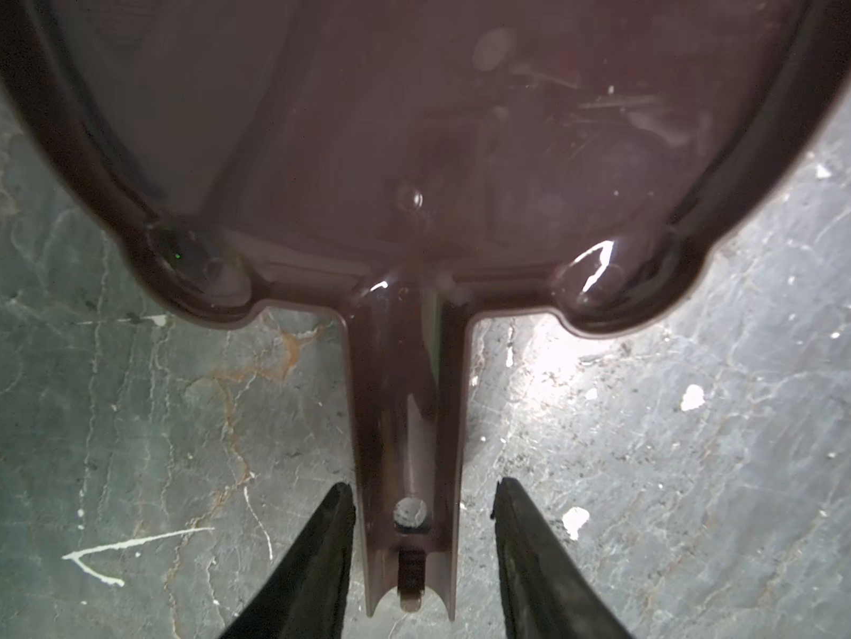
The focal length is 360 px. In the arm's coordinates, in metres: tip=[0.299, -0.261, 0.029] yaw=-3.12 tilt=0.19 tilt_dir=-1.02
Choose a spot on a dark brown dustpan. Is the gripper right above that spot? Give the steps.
Dark brown dustpan: at (414, 167)
Going straight down, the gripper lands at: (426, 459)
Gap right in the picture ≈ -0.002 m
Gap up in the picture ≈ 0.081 m
Picture right, in the arm's axes = (cos(yaw), sin(yaw)) = (cos(-3.12), sin(-3.12)) = (-1.000, -0.022)
Picture up, in the arm's axes = (-sin(yaw), cos(yaw)) = (0.022, -1.000)
Move = gap right × picture right + gap up × picture up = -0.002 × (-1.000, -0.022) + 0.081 × (0.022, -1.000) = (0.004, -0.081) m
Goal = tip + move = (0.299, -0.261) + (0.004, -0.081) = (0.303, -0.342) m
Distance to move = √(0.004² + (-0.081)²) = 0.081 m
Lined up (within 0.02 m)? 0.081 ≥ 0.02, so no
